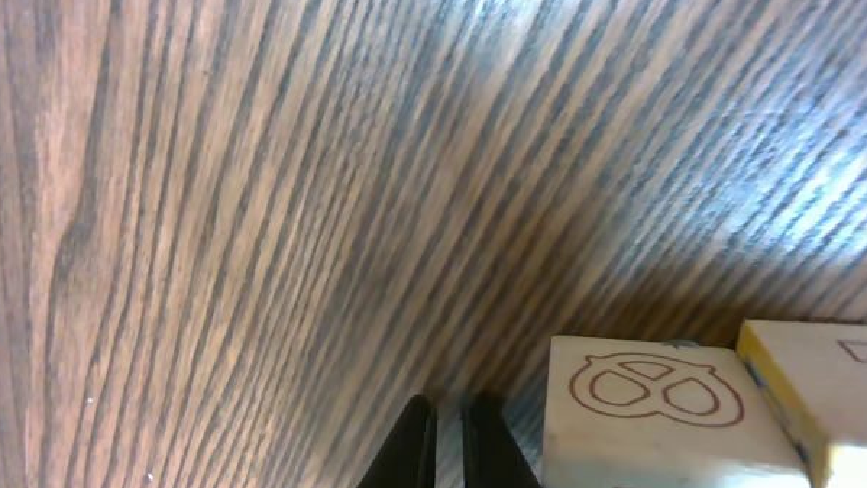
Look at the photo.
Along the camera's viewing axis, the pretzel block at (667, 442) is 6 cm out.
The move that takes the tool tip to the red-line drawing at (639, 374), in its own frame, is 3 cm to the right, 2 cm up and 2 cm back.
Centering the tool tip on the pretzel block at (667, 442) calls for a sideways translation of 3 cm to the right.
